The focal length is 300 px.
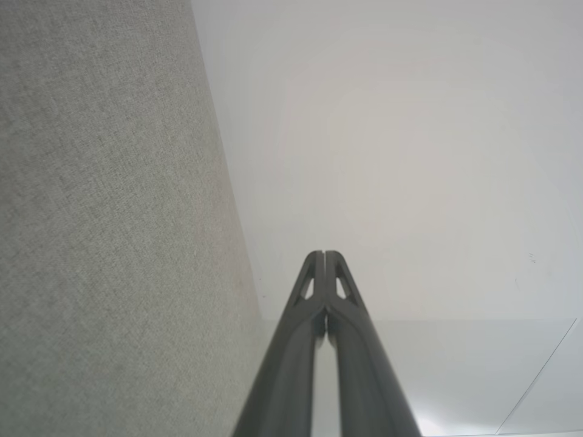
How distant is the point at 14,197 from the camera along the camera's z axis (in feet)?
0.457

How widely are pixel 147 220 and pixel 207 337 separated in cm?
16.3

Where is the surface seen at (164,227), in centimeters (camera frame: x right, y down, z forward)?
(-9.9, 0.6, 24.8)

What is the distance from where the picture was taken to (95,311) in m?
0.182

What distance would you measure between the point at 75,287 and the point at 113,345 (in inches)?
1.93

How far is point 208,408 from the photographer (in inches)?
13.06

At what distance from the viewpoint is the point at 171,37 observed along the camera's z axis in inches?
10.54

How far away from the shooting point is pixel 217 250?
1.179 feet

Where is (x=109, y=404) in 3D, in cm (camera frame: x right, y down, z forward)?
(-11.1, 11.4, 19.5)

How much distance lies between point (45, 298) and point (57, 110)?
0.093 meters

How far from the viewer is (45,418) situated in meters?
0.155

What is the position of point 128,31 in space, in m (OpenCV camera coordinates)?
(-0.111, -0.128, 0.209)

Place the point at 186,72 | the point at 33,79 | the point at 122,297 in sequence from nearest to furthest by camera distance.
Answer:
the point at 33,79 → the point at 122,297 → the point at 186,72

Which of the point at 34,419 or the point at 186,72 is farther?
the point at 186,72

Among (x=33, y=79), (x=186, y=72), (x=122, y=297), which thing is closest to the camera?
(x=33, y=79)

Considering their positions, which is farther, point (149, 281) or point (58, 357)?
point (149, 281)

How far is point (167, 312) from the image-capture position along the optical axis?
0.253m

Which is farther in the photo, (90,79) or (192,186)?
(192,186)

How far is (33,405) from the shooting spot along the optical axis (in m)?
0.149

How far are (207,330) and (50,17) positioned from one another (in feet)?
0.928

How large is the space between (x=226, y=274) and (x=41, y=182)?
255 millimetres

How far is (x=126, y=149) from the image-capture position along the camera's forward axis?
0.680 ft

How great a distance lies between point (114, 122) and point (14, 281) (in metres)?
0.105
